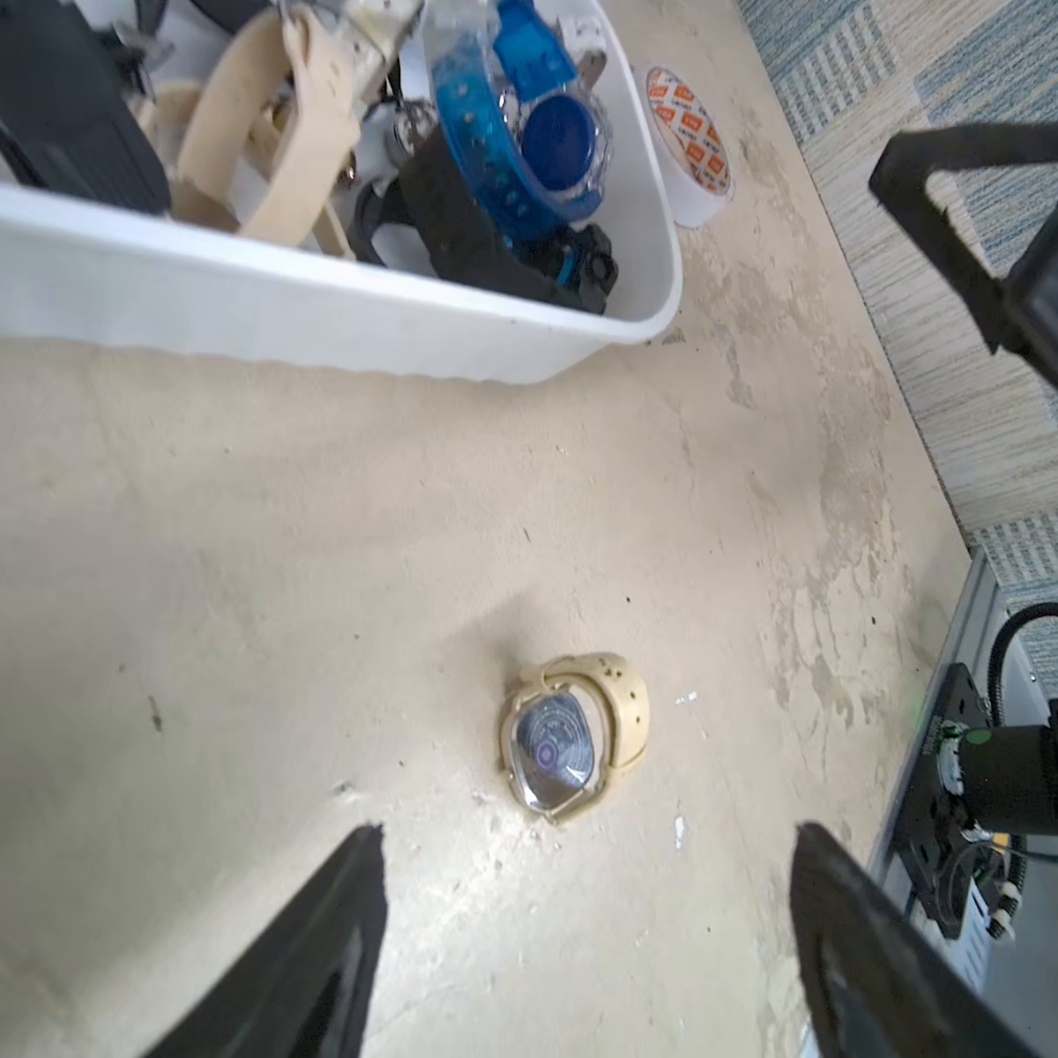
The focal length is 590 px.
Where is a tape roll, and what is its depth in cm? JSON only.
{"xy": [693, 137], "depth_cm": 39.4}
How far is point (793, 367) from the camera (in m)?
0.42
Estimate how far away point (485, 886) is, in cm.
17.6
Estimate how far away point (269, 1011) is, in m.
0.06
